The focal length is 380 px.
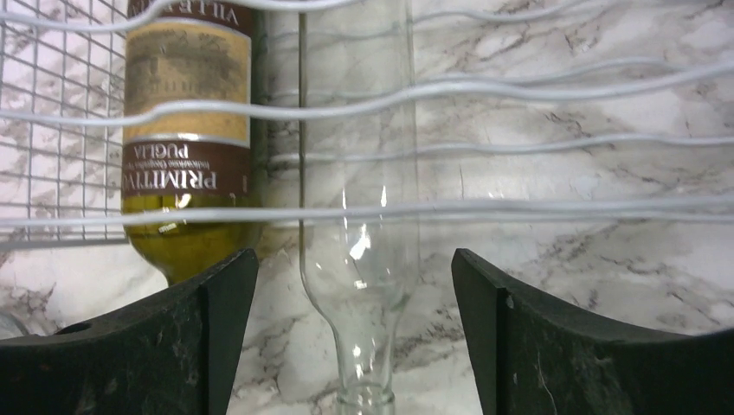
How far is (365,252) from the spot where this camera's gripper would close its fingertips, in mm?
87

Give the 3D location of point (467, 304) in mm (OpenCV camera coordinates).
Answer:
(34, 33, 129)

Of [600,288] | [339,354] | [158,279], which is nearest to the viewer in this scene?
[600,288]

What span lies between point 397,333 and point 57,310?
257 millimetres

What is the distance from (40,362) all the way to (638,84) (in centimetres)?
27.1

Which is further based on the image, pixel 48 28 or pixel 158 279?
pixel 48 28

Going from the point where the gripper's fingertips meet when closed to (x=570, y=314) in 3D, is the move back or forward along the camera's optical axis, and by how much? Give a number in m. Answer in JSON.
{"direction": "back", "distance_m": 0.066}

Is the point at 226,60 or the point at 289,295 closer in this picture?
the point at 226,60

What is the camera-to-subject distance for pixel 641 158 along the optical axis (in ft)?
0.68

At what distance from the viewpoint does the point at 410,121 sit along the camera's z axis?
0.24m

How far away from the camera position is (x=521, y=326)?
3.32 inches

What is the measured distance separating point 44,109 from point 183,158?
219mm

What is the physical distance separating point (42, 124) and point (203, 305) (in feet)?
1.00

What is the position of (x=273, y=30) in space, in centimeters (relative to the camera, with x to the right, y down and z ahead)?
(-6.6, -12.4, 25.8)

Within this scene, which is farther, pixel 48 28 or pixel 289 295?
pixel 48 28

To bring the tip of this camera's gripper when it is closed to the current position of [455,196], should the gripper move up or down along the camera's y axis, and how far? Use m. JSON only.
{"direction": "up", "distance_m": 0.027}

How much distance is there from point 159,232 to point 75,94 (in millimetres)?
196

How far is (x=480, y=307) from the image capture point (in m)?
0.11

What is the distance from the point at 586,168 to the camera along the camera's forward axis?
21.4 cm

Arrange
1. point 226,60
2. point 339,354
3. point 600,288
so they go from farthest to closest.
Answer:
point 339,354 → point 600,288 → point 226,60

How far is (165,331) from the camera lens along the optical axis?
0.08 metres

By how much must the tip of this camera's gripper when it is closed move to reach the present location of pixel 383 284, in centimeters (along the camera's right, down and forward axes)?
(1.4, 2.7, 8.3)

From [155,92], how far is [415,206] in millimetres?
151

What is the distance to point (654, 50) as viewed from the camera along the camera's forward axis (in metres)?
0.21

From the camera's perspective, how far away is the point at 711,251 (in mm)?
198

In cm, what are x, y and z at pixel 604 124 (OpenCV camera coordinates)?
(13.5, -4.9, 21.3)

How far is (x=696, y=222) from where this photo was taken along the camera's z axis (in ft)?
0.66
